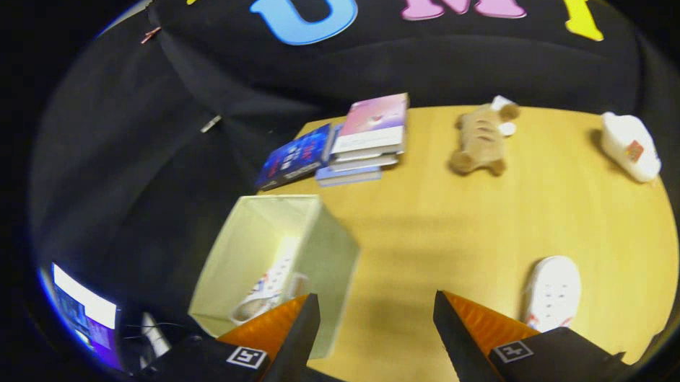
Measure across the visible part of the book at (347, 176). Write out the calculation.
True size ≈ 16.2 cm
Edge pixels: (315, 176), (380, 176)
Size in the image = 380 − 315 = 65 px
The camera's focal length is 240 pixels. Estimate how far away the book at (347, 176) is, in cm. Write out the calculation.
Depth = focal length × true size / size in the image = 240 × 16.2 / 65 = 59.8 cm
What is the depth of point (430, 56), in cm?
55.6
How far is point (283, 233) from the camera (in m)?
0.49
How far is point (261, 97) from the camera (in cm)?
85.1
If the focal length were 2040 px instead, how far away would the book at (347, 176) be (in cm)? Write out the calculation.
Depth = focal length × true size / size in the image = 2040 × 16.2 / 65 = 508.4 cm
